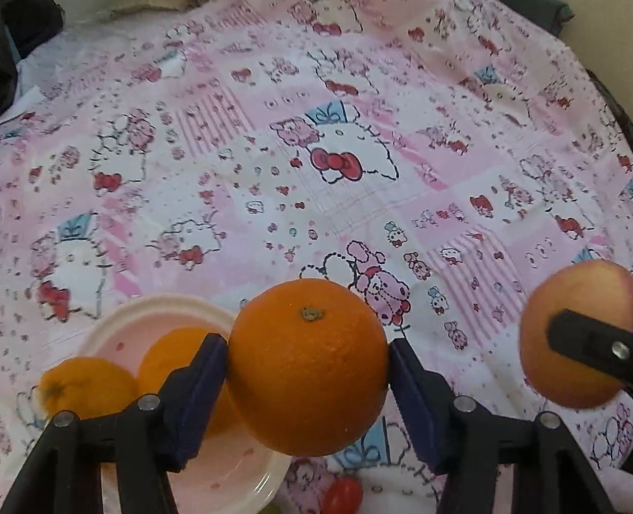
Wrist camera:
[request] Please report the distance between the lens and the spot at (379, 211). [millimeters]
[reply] 293
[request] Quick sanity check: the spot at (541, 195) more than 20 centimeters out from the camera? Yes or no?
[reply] Yes.
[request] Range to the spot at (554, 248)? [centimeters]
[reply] 28.3
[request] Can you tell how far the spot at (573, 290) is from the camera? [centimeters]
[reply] 10.7
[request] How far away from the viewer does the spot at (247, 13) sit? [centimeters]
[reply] 48.6
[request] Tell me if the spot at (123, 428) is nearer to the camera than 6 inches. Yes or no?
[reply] Yes.
